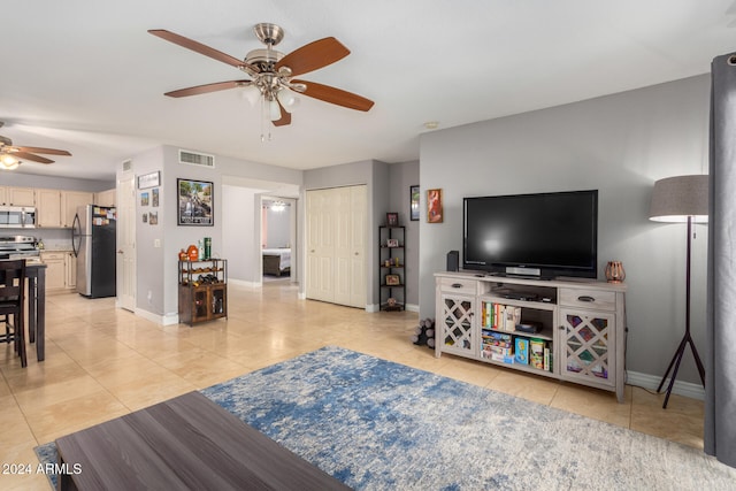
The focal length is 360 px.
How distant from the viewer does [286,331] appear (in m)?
4.61

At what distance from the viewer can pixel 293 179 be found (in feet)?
22.0

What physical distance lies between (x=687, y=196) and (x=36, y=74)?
4.83 meters

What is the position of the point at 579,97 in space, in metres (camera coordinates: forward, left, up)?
(3.15, -1.86, 1.31)

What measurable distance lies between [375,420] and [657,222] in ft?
8.98

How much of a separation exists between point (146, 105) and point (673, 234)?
4692mm

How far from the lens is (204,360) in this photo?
11.7 ft

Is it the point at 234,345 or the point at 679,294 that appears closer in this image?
the point at 679,294

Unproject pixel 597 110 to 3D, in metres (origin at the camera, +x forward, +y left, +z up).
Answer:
(3.17, -2.04, 1.19)

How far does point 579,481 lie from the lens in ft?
6.00

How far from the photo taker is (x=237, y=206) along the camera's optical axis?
8883 millimetres

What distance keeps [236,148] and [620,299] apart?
484 centimetres

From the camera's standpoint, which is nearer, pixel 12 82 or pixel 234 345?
pixel 12 82

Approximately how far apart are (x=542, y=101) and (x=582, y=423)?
2.66 meters

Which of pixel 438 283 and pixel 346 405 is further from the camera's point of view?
pixel 438 283

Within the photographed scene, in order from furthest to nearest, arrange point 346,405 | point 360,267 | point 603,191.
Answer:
point 360,267, point 603,191, point 346,405

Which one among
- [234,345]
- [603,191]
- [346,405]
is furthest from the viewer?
[234,345]

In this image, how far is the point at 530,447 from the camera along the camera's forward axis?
6.93 feet

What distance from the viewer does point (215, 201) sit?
5406mm

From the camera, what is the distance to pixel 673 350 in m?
2.87

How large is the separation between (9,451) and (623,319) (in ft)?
13.5

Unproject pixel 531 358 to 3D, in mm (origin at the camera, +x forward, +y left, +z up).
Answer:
(3133, -1439, -990)

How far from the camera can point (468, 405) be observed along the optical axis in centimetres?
263
